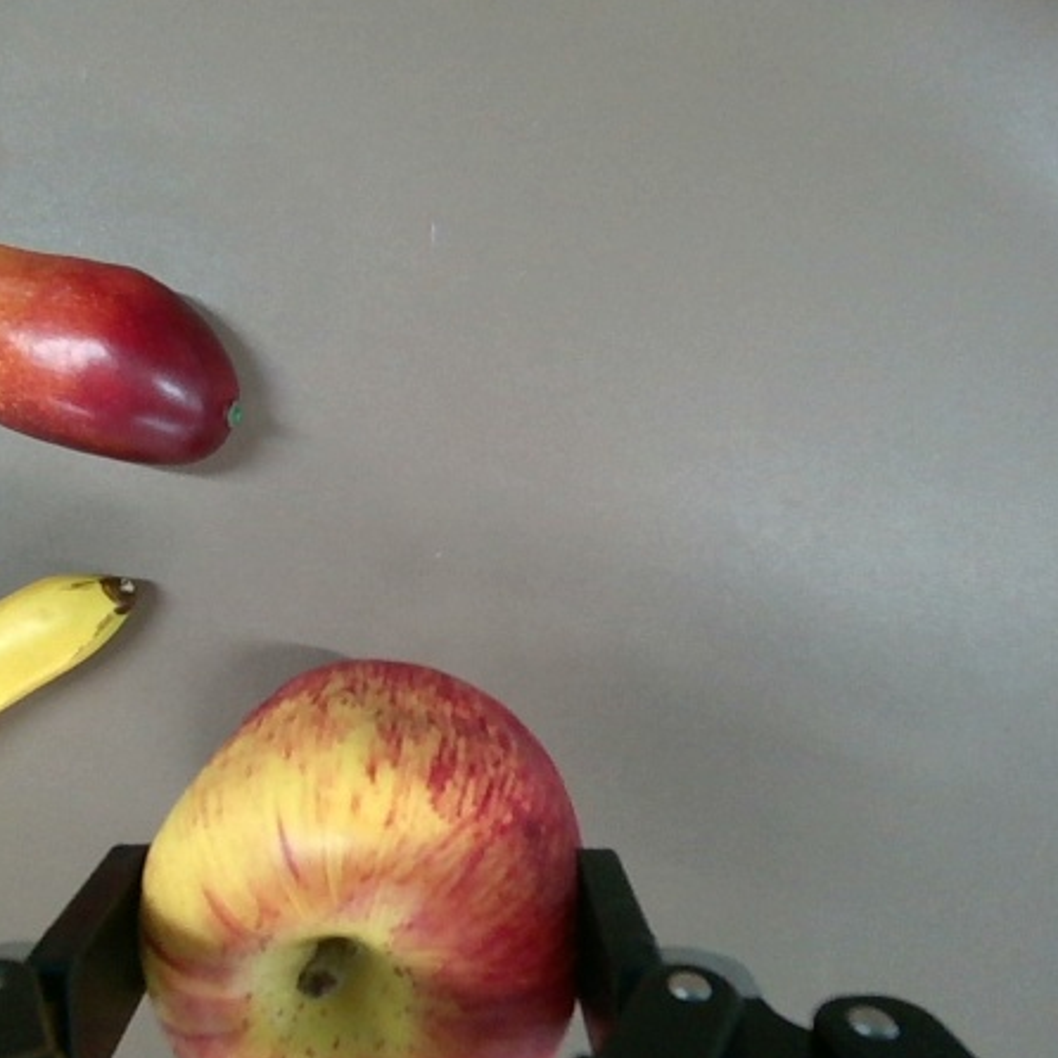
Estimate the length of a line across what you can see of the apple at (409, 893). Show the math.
Real span ≈ 6.2 cm
Opposite edges: (143, 893), (575, 893)
Span in pixels = 575 − 143 = 432 px
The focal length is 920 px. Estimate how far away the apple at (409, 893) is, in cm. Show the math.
Depth = focal length × real span ÷ span in pixels = 920 × 6.2 ÷ 432 = 13.2 cm
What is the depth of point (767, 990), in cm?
40.3
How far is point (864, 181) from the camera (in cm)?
35.6
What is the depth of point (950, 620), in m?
0.382
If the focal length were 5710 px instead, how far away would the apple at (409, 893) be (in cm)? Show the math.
Depth = focal length × real span ÷ span in pixels = 5710 × 6.2 ÷ 432 = 81.9 cm
